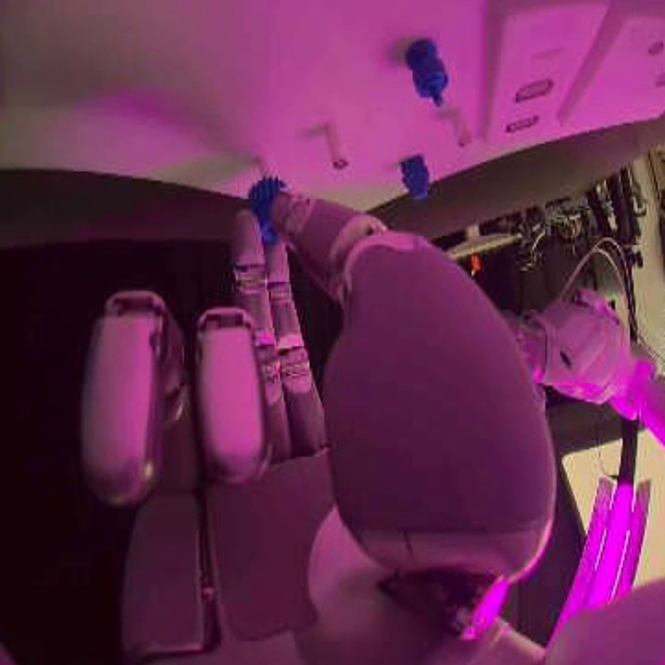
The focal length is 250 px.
Prompt: At what distance from the camera does the spot at pixel column 223, row 78 appear? Answer in a sentence.
Response: From the viewpoint of this photo, the spot at pixel column 223, row 78 is 6.5 cm away.

Prompt: depth of the spot at pixel column 466, row 120 relative to the spot at pixel column 170, row 89, how much more
Answer in a sentence.
Response: The depth gap between the spot at pixel column 170, row 89 and the farther spot at pixel column 466, row 120 is 6.5 cm.

Prompt: Need the farther of the spot at pixel column 203, row 111 and the spot at pixel column 461, row 124 from the camera. Answer in a sentence.
Response: Between the spot at pixel column 203, row 111 and the spot at pixel column 461, row 124, the greater distance from the camera belongs to the spot at pixel column 461, row 124.

Prompt: quick q: the spot at pixel column 284, row 67 under 5 cm from the cam? (yes/no)
Response: no

Prompt: In this picture, how far from the camera is the spot at pixel column 264, row 41? Answer in a sentence.
Response: Relative to the camera, the spot at pixel column 264, row 41 sits at a depth of 5.6 cm.

Prompt: So how far is the spot at pixel column 203, row 111 from the spot at pixel column 223, row 78? Answer in a sentence.
Response: The 3D distance between the spot at pixel column 203, row 111 and the spot at pixel column 223, row 78 comes to 1.7 cm.

Prompt: Based on this photo, what's the distance between the spot at pixel column 264, row 41 and the spot at pixel column 284, row 67? Answer in a sentence.
Response: From the spot at pixel column 264, row 41 to the spot at pixel column 284, row 67 it is 1.4 cm.

